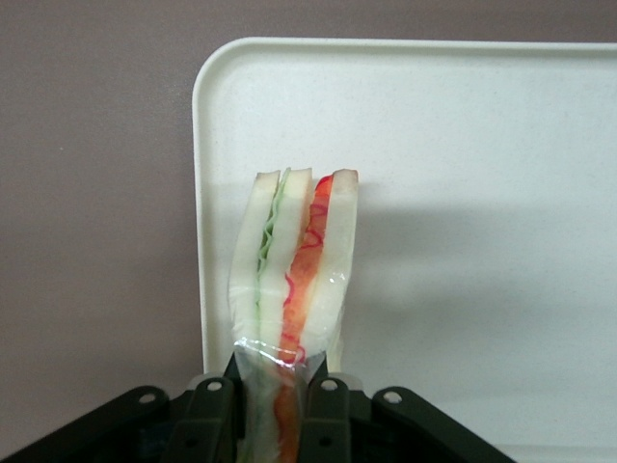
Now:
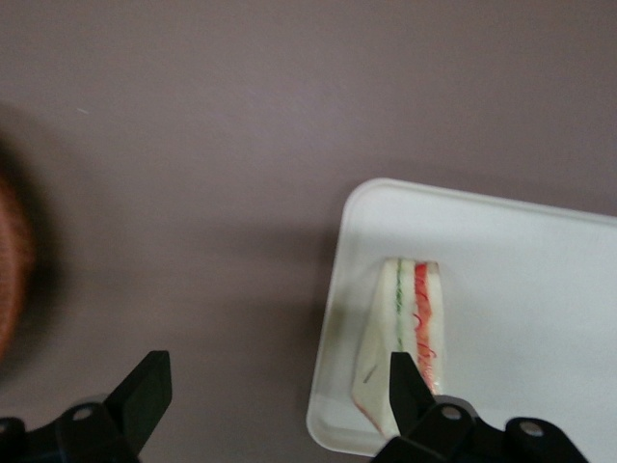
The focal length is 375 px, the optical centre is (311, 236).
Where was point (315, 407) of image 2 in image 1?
hidden
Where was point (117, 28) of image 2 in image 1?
out of view
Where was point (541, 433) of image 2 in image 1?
on the gripper
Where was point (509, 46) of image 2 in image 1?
out of view
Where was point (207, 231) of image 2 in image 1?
[5, 177]
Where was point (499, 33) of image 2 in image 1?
out of view
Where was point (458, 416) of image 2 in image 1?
on the gripper
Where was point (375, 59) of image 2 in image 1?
out of view
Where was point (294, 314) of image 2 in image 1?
[162, 285]
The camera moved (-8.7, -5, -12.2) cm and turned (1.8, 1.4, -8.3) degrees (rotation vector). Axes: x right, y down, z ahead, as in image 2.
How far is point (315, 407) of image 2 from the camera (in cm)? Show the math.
Match in image 1: hidden, so can't triangulate
Estimated depth ≈ 36.0 cm
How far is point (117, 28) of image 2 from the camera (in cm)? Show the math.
Match in image 1: out of view, so can't triangulate
Estimated depth ≈ 31.2 cm
